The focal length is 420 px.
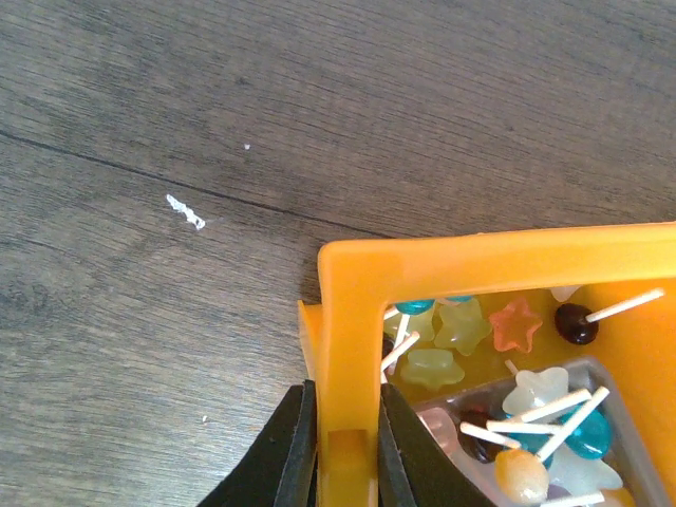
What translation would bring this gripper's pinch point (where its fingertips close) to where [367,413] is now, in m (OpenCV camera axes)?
(0.004, -0.007, -0.023)

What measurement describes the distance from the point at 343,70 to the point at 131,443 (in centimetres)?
14.6

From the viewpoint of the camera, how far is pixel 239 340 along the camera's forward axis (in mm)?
143

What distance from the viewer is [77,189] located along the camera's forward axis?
127mm

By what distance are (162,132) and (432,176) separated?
0.298 ft

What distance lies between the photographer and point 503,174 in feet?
0.495

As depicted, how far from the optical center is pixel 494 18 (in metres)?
0.142

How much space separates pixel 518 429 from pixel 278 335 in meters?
0.084

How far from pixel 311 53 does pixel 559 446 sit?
15.4 cm

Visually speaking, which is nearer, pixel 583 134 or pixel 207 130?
pixel 207 130

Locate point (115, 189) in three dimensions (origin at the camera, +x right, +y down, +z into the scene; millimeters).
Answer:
(-71, -21, 129)

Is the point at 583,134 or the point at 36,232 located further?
the point at 583,134

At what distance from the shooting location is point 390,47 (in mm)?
137

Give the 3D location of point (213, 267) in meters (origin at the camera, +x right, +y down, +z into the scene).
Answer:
(-0.043, 0.004, 0.138)

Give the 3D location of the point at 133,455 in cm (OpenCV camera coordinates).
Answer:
(-7.3, 6.9, 14.3)

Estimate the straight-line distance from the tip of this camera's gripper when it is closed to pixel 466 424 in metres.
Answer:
0.057

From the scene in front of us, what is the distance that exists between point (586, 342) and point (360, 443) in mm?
116

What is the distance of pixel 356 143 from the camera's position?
140 mm

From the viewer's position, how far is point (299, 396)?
79 mm

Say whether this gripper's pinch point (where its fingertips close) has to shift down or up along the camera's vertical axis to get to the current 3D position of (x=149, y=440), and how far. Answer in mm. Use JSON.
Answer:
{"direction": "down", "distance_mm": 29}

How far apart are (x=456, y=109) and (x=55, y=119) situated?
0.423 feet

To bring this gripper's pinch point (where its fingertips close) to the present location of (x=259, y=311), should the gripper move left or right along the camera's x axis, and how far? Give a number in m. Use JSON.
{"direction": "left", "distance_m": 0.029}

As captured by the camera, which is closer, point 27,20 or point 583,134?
point 27,20

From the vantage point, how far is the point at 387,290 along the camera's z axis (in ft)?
0.228

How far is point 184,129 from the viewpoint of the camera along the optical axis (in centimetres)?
13.0
